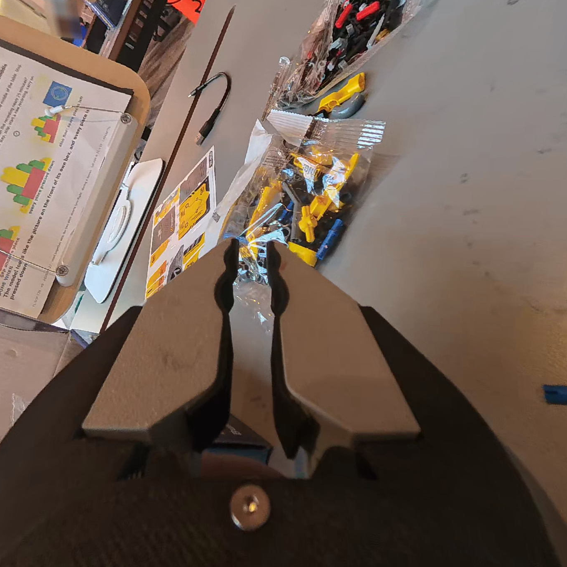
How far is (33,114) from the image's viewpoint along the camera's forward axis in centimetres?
35.9

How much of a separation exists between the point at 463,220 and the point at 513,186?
0.79 inches

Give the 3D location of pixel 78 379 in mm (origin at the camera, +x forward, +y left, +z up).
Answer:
(70, 46, -21)

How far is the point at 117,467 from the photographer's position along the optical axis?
5.7cm

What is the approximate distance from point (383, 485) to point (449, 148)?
0.503 feet

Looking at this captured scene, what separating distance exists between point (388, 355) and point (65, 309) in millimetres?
382

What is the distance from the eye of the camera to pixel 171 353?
7.8cm

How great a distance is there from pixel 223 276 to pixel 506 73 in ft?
0.508

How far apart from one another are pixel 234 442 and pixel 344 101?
0.709ft

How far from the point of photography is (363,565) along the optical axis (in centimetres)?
4.7

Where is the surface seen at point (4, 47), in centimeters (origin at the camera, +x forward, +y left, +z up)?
(35.5, 32.8, 27.7)

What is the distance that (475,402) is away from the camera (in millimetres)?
124

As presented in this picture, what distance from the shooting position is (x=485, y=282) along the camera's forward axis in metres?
0.134

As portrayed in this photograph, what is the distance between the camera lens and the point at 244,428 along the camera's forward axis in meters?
0.185

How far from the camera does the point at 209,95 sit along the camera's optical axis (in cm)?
41.6

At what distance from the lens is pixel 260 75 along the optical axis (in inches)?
12.93

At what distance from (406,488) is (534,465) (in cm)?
7.7

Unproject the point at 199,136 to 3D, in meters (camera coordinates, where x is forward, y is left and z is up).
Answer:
(0.374, 0.099, 0.170)
